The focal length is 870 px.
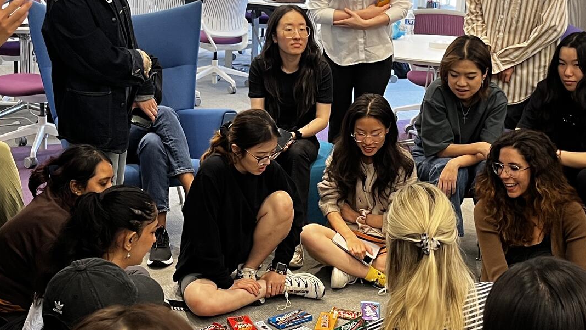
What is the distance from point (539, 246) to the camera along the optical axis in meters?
3.31

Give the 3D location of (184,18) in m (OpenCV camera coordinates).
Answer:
(-0.57, -0.77, 4.56)

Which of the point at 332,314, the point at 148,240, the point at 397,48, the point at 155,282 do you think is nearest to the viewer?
the point at 155,282

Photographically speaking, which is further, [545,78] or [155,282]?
[545,78]

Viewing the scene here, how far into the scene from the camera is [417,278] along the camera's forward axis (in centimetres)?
195

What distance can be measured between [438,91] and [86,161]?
167cm

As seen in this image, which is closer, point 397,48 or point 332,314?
point 332,314

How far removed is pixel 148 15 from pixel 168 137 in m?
0.75

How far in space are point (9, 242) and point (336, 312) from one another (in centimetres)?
124

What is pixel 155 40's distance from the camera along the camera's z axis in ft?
14.8

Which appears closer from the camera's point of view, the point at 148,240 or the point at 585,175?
the point at 148,240

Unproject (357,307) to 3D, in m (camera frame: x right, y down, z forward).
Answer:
(0.26, 0.57, 3.53)

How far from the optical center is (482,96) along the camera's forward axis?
12.7ft

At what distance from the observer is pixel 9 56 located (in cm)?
670

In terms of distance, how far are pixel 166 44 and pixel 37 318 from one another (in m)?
2.58

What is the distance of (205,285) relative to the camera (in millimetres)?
3339

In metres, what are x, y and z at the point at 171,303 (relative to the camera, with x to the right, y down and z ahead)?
(-0.47, 0.54, 3.46)

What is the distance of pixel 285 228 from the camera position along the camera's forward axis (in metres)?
3.56

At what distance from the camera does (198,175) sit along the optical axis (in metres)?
3.36

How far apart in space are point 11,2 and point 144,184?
2108 mm

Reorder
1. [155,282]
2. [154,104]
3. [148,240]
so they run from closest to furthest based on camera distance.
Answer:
[155,282] < [148,240] < [154,104]

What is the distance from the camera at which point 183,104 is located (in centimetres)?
464

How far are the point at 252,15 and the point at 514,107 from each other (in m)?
4.20
